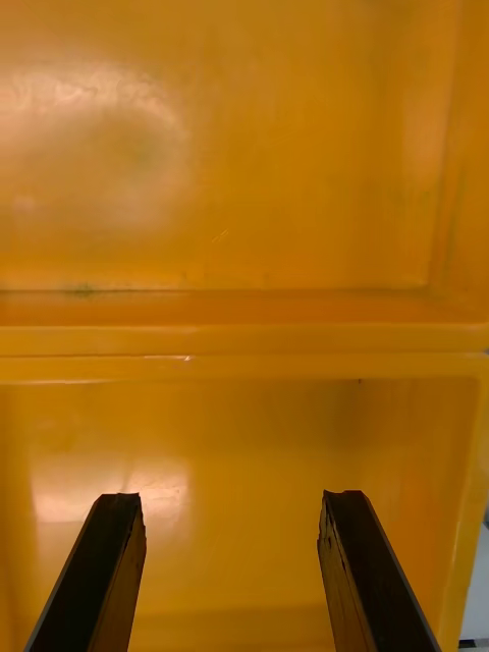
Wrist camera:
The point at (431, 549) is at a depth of 0.264 m.
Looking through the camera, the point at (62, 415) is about 0.271 m away.
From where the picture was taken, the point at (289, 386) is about 0.278 m away.
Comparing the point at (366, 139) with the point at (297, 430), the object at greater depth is the point at (297, 430).
